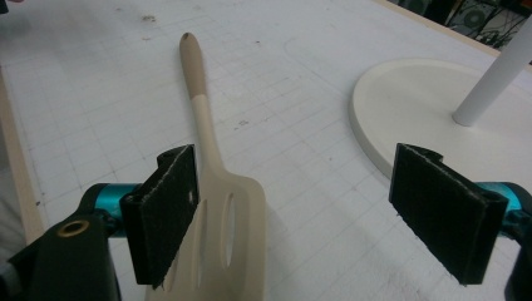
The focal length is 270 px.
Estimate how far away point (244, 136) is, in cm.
23.8
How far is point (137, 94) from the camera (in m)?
0.27
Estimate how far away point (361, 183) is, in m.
0.21
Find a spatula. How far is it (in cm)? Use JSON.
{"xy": [216, 270], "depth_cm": 16.5}
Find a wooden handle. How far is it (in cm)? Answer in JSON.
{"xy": [188, 47], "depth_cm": 29.9}
